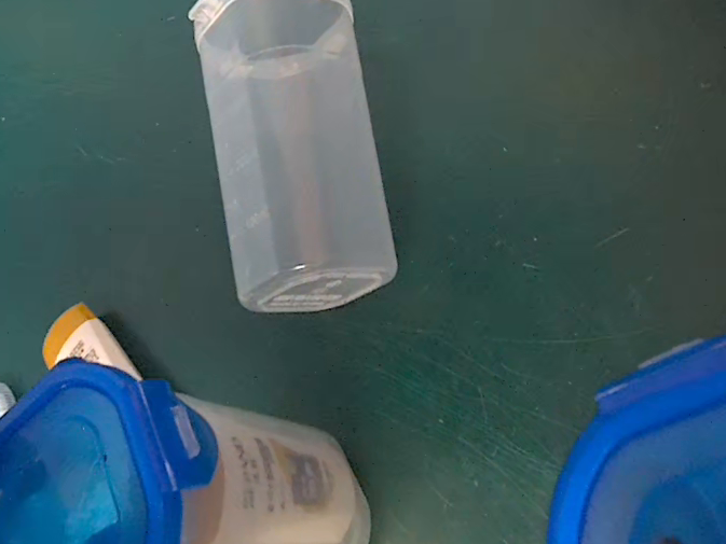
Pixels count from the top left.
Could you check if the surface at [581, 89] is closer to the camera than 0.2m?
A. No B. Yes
A
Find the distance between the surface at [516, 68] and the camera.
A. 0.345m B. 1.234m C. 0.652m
A
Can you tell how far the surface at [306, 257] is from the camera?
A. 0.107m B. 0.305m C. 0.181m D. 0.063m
B
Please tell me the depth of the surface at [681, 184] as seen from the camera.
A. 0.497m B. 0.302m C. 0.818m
B
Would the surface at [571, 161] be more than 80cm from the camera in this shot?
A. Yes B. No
B
